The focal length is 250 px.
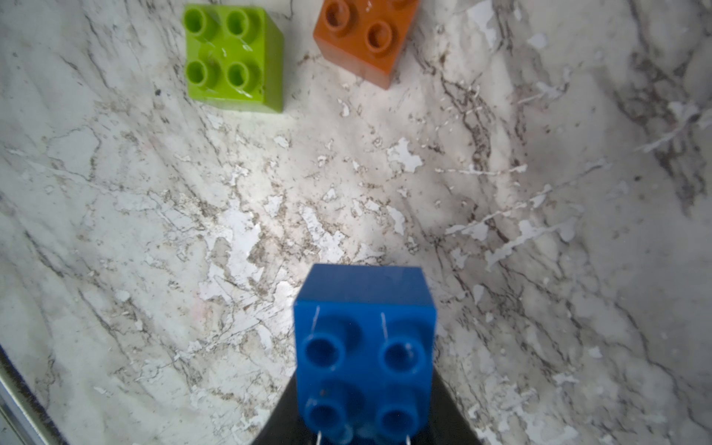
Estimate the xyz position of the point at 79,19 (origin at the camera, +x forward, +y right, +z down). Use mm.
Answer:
(116, -130, -87)

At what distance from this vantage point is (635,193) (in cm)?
11.0

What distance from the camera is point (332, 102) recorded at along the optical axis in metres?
0.113

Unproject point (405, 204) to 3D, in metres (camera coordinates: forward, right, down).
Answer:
(0.119, 0.023, -0.007)

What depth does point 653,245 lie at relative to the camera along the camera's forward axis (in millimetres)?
113

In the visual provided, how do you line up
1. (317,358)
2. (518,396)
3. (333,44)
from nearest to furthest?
(317,358)
(333,44)
(518,396)

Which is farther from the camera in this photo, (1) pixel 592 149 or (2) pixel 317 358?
(1) pixel 592 149

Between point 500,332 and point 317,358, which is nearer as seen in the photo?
point 317,358

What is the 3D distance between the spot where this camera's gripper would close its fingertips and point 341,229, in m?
0.056

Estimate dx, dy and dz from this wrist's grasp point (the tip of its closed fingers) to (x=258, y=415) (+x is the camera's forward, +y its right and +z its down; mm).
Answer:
(54, -60, 58)

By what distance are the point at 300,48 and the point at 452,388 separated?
175 millimetres

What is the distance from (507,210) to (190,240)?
0.160m

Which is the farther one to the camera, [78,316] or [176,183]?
[78,316]

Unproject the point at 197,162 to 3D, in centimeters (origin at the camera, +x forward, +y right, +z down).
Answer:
(12.4, -8.0, -2.7)

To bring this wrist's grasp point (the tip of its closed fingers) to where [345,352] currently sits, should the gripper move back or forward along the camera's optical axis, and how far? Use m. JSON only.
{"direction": "back", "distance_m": 0.039}

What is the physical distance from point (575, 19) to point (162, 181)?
19.7 cm

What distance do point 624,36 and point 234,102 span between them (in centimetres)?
15.8

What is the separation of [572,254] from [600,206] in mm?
23

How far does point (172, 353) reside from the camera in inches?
5.77

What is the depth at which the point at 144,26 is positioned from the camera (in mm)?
114

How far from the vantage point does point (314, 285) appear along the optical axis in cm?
6.4

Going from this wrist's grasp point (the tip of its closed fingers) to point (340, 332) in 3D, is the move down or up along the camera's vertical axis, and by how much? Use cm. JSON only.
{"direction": "up", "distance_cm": 2.7}

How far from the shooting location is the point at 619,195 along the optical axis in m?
0.110

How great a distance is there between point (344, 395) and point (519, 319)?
10.7cm

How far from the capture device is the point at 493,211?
11.6 centimetres

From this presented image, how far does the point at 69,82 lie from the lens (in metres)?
0.122

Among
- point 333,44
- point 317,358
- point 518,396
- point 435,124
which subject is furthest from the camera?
point 518,396
